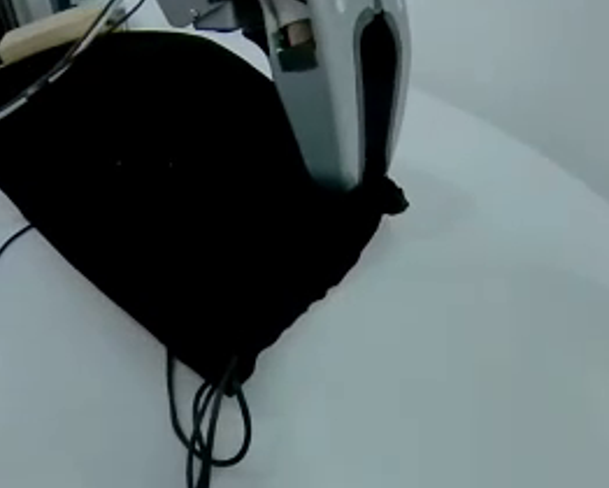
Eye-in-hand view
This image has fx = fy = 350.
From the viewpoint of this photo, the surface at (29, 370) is 12.0cm away.
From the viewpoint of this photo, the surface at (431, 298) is 19.4cm away.
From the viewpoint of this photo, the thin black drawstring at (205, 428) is 11.6cm away.
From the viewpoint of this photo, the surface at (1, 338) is 13.1cm away.
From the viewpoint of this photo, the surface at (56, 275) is 16.9cm away.
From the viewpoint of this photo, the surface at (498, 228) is 26.8cm away.
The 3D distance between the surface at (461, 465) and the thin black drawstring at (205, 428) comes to 10.6cm.
